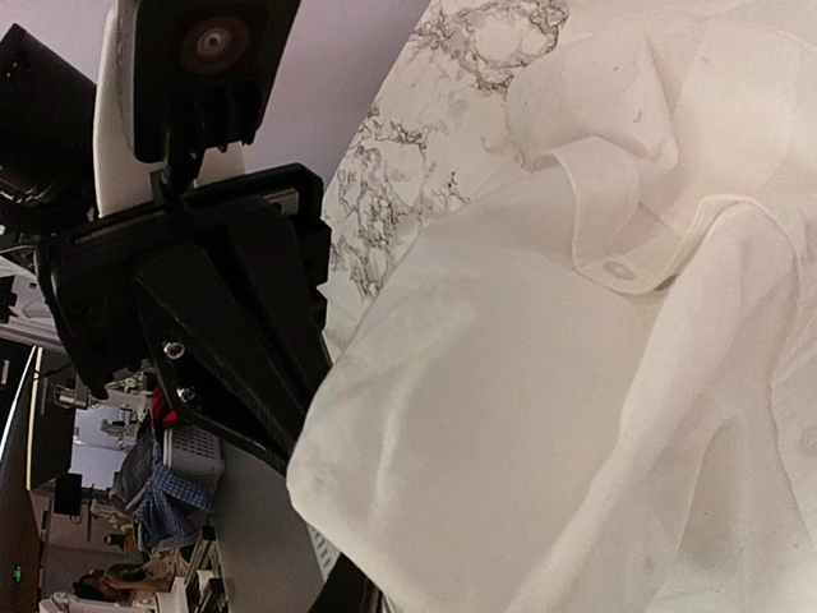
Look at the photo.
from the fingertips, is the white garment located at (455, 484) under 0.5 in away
no
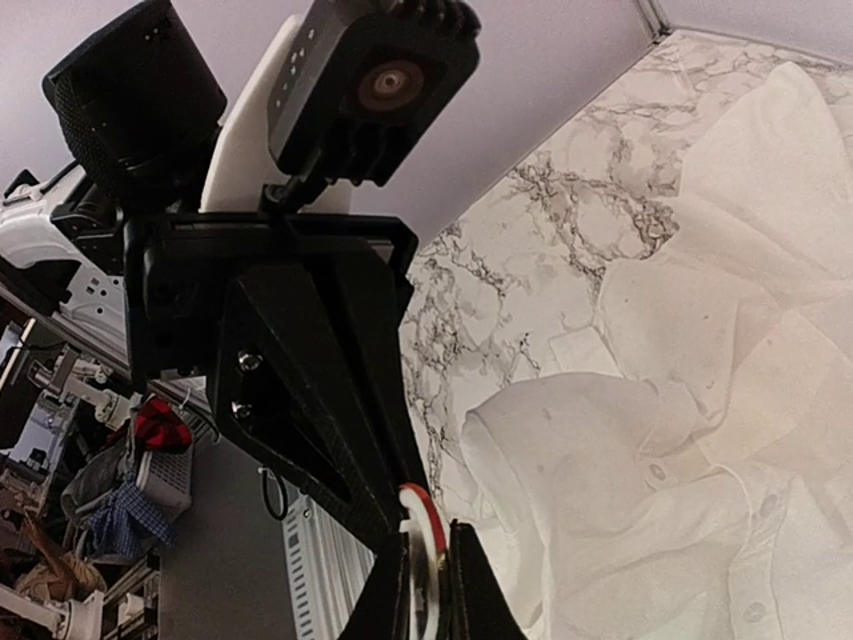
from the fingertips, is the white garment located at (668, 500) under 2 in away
no
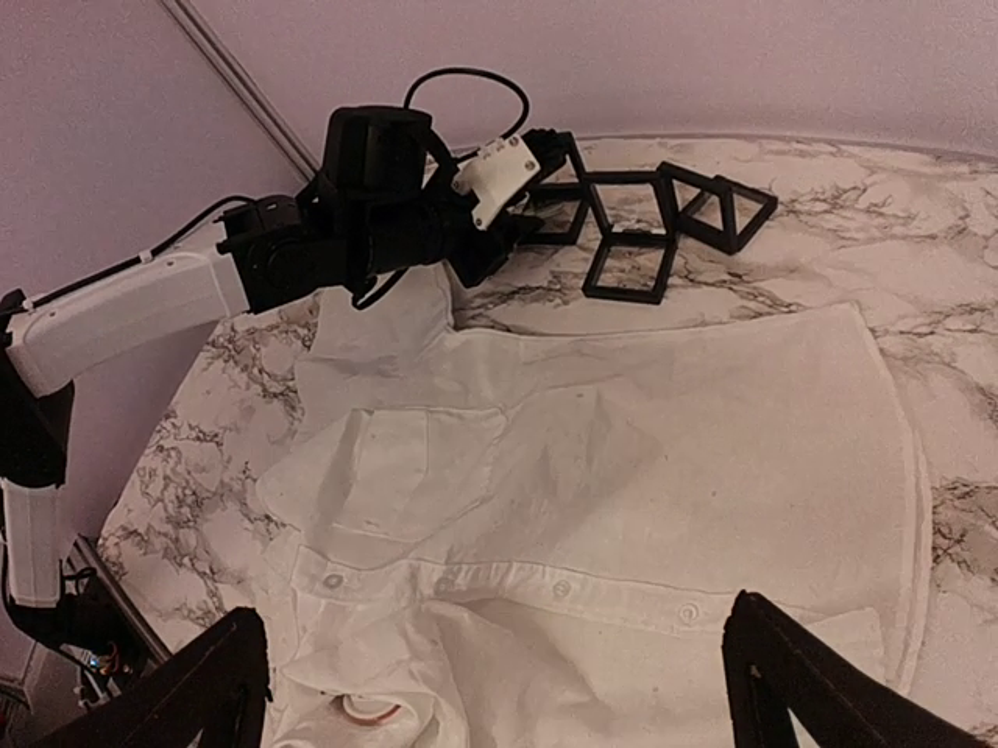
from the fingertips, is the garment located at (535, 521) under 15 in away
yes
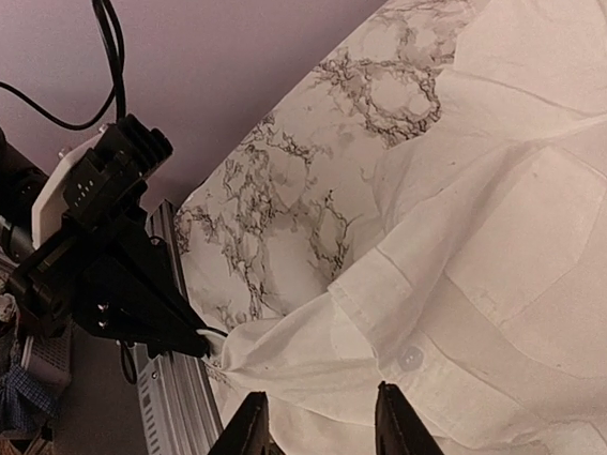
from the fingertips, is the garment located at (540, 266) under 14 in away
yes
